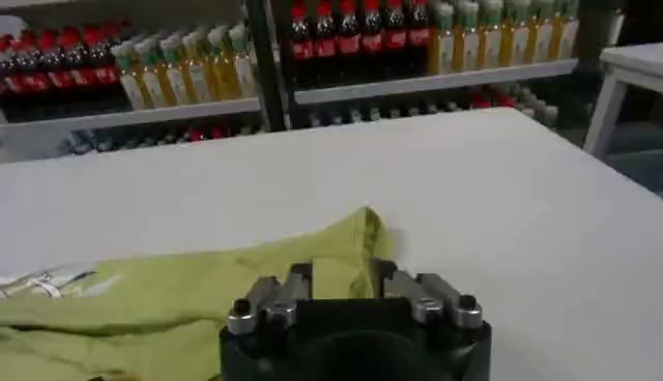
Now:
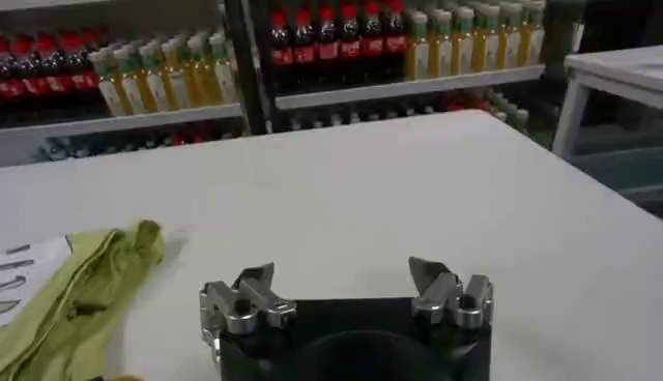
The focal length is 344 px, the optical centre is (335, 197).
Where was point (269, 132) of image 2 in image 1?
[287, 127]
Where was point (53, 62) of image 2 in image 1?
[77, 56]
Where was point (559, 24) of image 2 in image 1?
[595, 15]
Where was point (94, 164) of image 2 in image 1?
[112, 158]
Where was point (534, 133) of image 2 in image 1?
[563, 130]
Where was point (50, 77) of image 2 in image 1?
[74, 70]
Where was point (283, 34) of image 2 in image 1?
[303, 27]
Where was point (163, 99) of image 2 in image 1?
[182, 93]
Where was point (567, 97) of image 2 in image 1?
[602, 94]
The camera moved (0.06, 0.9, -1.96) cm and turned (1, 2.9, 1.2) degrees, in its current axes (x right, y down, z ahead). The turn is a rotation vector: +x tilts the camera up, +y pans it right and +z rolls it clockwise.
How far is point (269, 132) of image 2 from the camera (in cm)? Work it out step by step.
In image 1: (287, 127)
Lens distortion: small
Without the rotation = (287, 127) rotated by (-1, -2.9, -1.2) degrees = (268, 134)
Shift in y = 134 - 132 = 2 px, too small to triangulate
Depth by eye ≈ 107.3 cm
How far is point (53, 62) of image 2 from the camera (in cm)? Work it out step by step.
In image 1: (77, 56)
Lens distortion: small
Without the rotation = (77, 56) rotated by (-1, -2.9, -1.2) degrees = (48, 63)
Shift in x = 48 - 53 = -5 px, too small to triangulate
Depth by eye ≈ 102.8 cm
